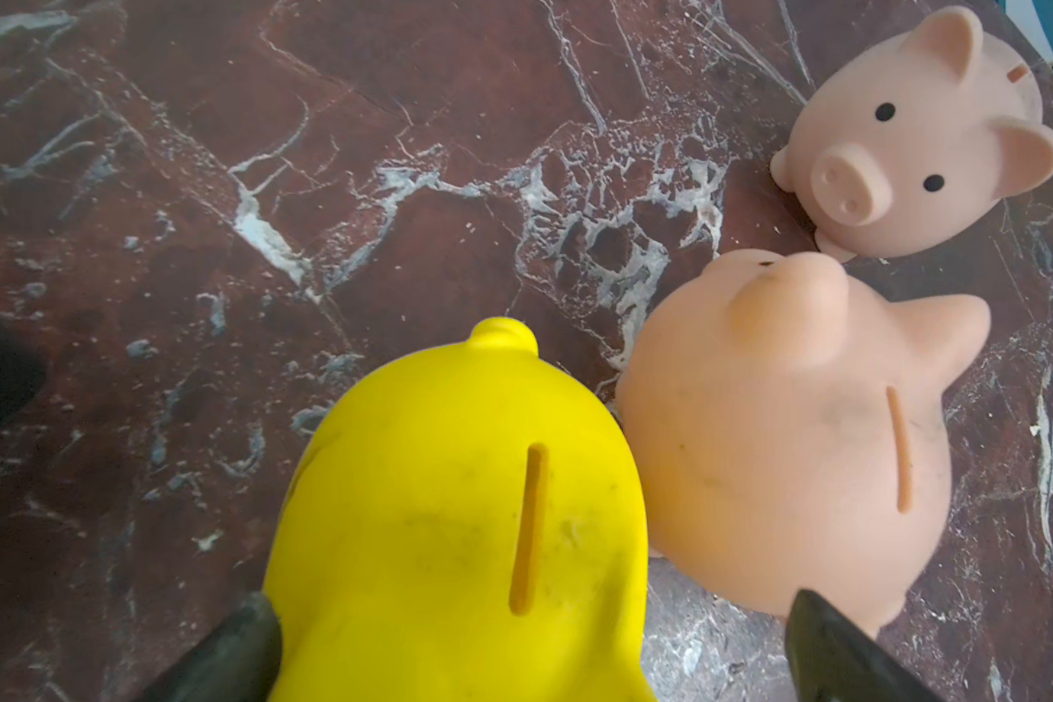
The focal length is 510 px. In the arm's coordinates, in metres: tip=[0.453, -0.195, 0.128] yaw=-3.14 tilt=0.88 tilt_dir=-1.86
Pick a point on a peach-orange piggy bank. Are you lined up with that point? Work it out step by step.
Peach-orange piggy bank: pixel (785, 380)
Where the gripper would land if lowered straight down: (526, 611)
Error right in the picture ≈ 0.082 m
Error up in the picture ≈ 0.051 m
Picture right, in the arm's axes = (cos(yaw), sin(yaw)) = (cos(-3.14), sin(-3.14)) = (-1.000, -0.002)
Picture up, in the arm's axes = (-sin(yaw), cos(yaw)) = (0.002, -1.000)
Move = error right × picture right + error up × picture up = 0.082 × (-1.000, -0.002) + 0.051 × (0.002, -1.000) = (-0.082, -0.051) m
Goal = tip + move = (0.453, -0.195) + (-0.082, -0.051) = (0.371, -0.246) m
Distance to move = √((-0.082)² + (-0.051)²) = 0.097 m
Lined up (within 0.02 m)? 0.097 ≥ 0.02, so no
